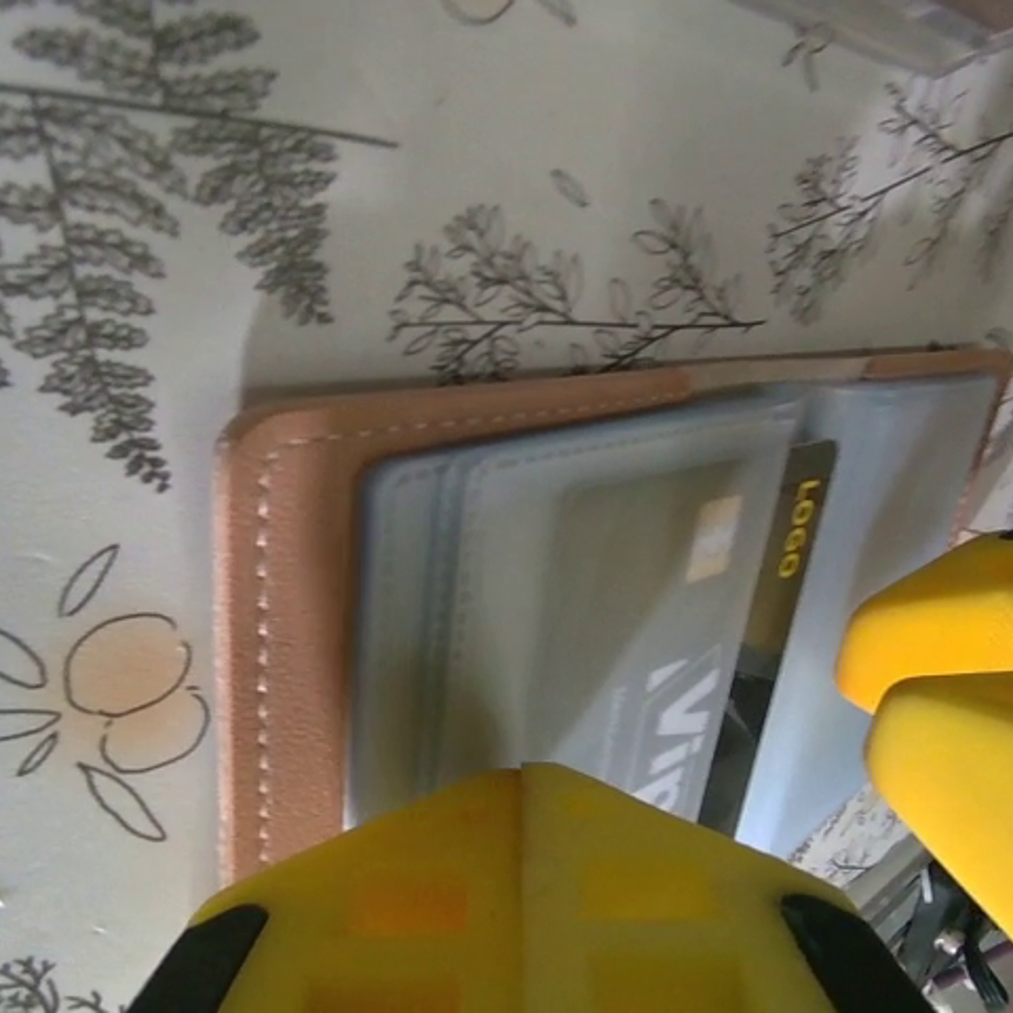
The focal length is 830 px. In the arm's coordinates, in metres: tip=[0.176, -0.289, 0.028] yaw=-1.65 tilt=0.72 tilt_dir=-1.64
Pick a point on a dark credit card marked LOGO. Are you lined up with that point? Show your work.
Dark credit card marked LOGO: at (786, 572)
Where the gripper would land if lowered straight down: (490, 781)
Error right in the image ≈ 0.062 m
Error up in the image ≈ 0.004 m
Image right, in the arm's axes = (cos(yaw), sin(yaw)) = (cos(-1.65), sin(-1.65)) = (-0.079, -0.997)
Image up, in the arm's axes = (-sin(yaw), cos(yaw)) = (0.997, -0.079)
Move = error right * image right + error up * image up = 0.062 * (-0.079, -0.997) + 0.004 * (0.997, -0.079) = (-0.001, -0.062) m
Goal = tip + move = (0.176, -0.289) + (-0.001, -0.062) = (0.175, -0.351) m
Length of the move = sqrt((-0.001)^2 + (-0.062)^2) = 0.062 m
Lined up (within 0.02 m)? 0.062 >= 0.02, so no
